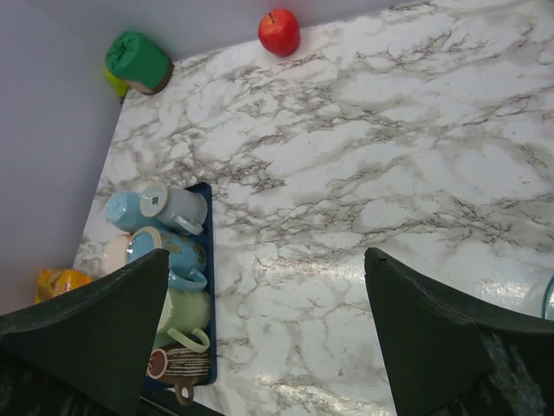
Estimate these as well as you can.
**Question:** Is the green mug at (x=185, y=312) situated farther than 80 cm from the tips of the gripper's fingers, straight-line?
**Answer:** no

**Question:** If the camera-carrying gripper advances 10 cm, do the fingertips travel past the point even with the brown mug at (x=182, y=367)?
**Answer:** yes

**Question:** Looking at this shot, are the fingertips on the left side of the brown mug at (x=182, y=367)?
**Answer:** no

